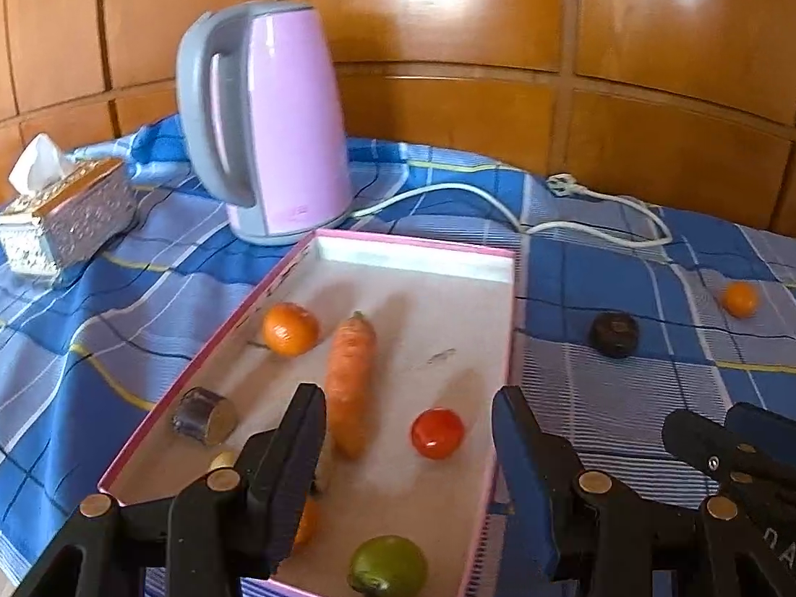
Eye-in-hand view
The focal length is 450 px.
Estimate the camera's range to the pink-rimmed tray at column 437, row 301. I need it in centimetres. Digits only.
35.5
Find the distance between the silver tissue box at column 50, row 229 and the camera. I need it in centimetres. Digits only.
35.8
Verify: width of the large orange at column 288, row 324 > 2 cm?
Yep.
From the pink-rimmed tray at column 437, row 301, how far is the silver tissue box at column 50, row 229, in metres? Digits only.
0.407
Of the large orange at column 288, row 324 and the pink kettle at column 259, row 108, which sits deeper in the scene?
pink kettle
